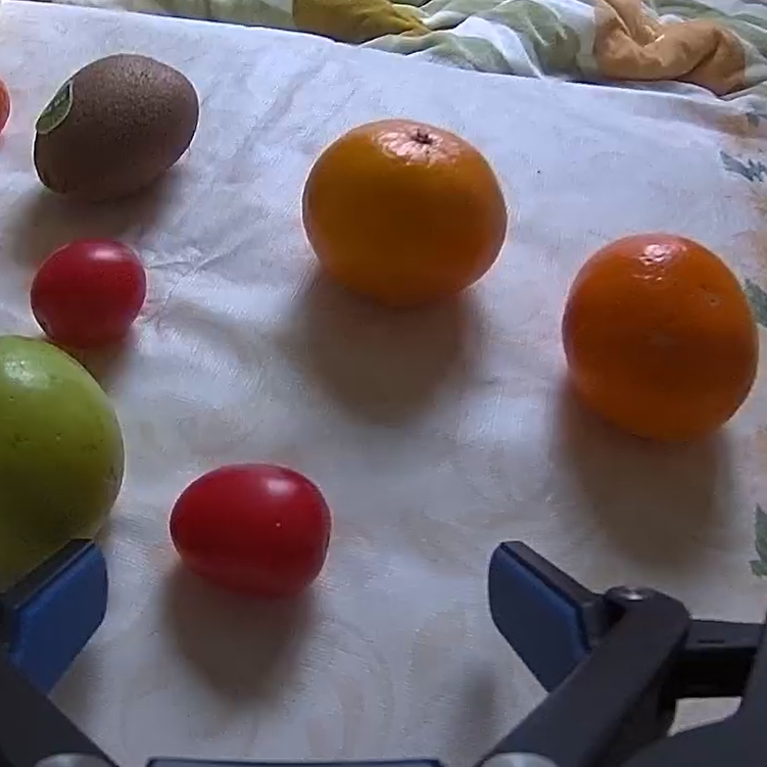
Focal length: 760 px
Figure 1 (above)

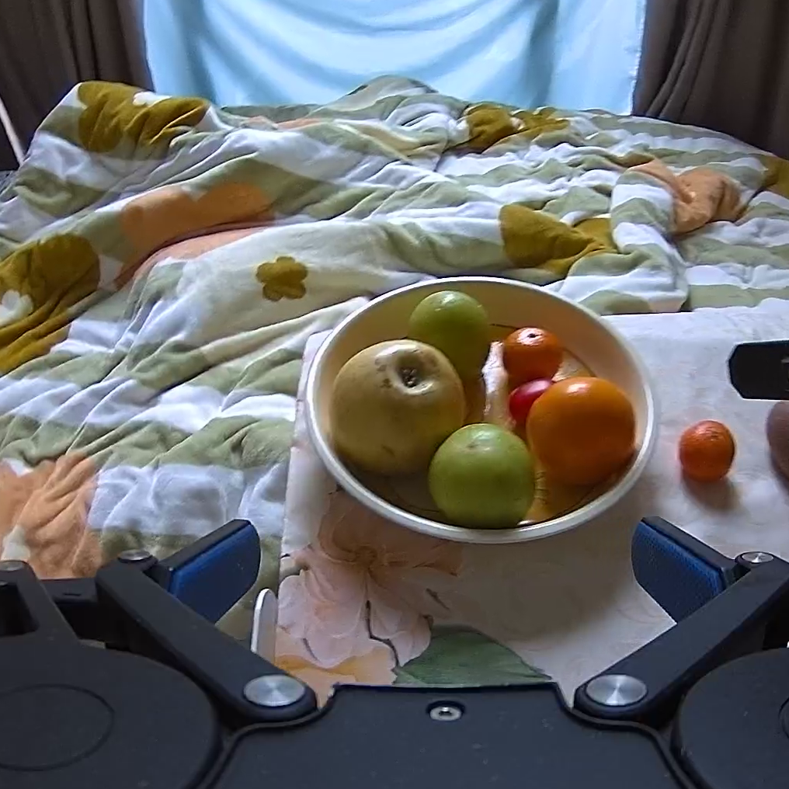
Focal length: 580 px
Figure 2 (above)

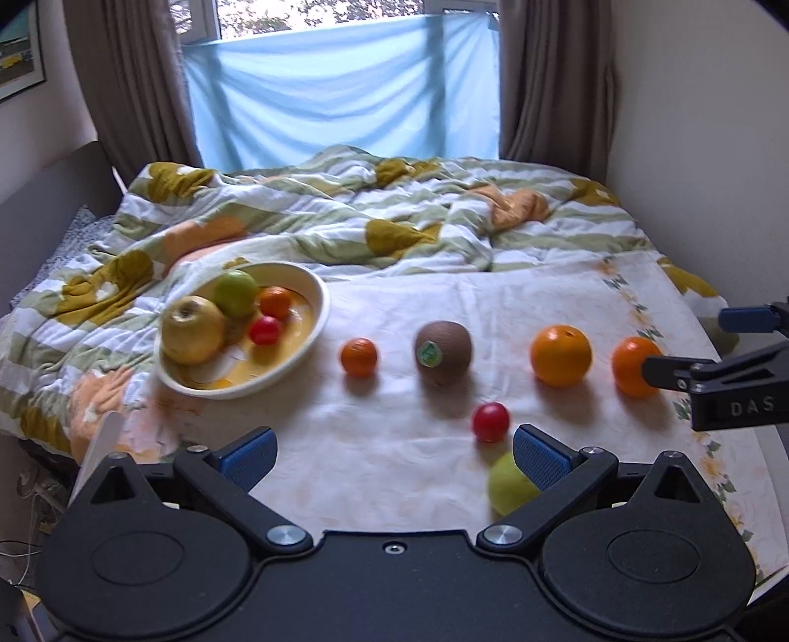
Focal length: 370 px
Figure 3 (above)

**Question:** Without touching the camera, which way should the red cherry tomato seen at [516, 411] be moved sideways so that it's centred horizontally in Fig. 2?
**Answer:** Left.

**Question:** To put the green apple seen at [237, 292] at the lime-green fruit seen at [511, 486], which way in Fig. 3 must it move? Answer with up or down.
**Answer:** Down.

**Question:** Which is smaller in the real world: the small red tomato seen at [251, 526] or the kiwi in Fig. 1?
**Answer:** The small red tomato.

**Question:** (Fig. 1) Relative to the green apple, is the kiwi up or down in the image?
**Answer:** Up.

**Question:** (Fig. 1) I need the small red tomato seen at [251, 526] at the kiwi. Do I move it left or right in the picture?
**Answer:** Left.

